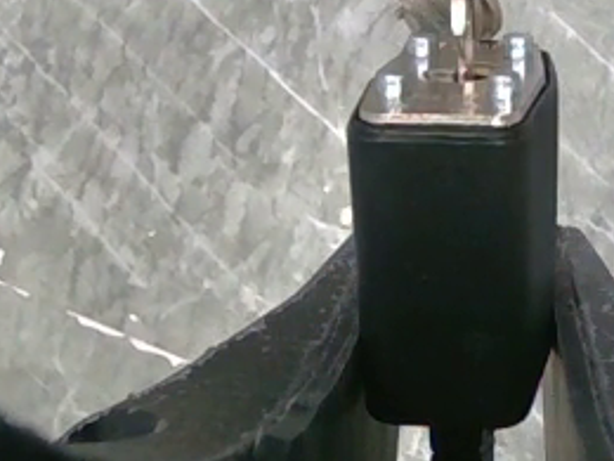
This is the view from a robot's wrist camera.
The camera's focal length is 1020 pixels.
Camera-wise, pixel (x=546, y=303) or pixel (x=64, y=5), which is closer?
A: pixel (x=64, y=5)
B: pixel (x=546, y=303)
B
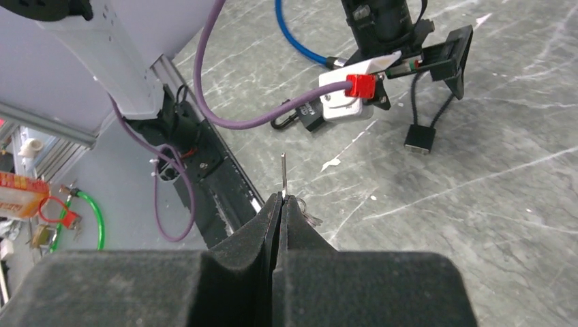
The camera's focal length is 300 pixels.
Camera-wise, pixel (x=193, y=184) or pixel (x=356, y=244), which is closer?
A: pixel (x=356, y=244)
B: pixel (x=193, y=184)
A
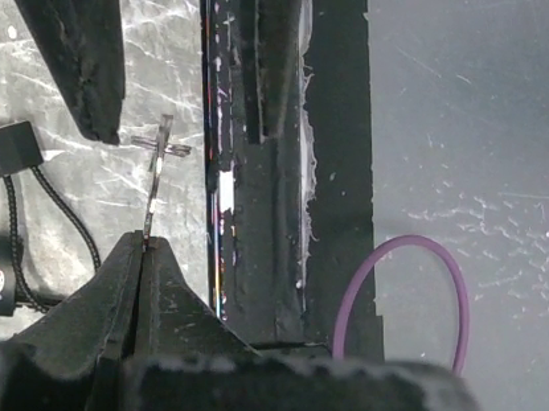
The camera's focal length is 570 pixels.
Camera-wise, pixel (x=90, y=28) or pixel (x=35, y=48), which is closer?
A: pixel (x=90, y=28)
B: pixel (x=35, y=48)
A
